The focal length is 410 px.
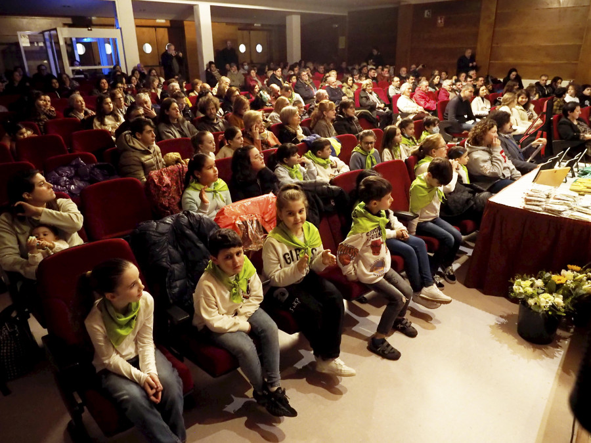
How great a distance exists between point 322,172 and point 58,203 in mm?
2065

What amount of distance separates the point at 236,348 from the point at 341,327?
24.7 inches

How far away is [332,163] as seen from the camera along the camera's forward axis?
3873 mm

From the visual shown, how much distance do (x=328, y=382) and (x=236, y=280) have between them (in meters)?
0.81

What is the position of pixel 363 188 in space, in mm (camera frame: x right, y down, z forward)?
(404, -195, 2449)

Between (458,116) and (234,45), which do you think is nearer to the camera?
(458,116)

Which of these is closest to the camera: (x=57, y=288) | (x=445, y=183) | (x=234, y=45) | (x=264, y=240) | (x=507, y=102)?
(x=57, y=288)

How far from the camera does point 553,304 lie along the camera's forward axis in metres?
2.43

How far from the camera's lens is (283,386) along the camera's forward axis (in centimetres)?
225

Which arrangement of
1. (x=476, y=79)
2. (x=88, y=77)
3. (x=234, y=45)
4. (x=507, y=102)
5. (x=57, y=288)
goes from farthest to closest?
(x=234, y=45) → (x=476, y=79) → (x=88, y=77) → (x=507, y=102) → (x=57, y=288)

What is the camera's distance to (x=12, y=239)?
2.23 meters

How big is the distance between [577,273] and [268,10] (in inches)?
528

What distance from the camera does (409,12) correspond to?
13375mm

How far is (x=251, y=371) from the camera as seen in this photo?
6.32ft

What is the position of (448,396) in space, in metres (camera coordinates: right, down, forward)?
(0.80, 0.92, 2.16)

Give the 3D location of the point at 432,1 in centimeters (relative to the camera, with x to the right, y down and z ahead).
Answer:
(423, -680, 1273)

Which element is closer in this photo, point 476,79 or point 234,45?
point 476,79

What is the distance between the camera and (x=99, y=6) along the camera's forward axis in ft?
35.5

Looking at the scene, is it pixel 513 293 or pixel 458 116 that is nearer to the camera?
pixel 513 293

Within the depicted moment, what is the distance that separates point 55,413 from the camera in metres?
2.08

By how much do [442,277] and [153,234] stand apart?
229 centimetres

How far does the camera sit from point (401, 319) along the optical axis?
8.85 feet

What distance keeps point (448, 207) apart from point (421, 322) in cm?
104
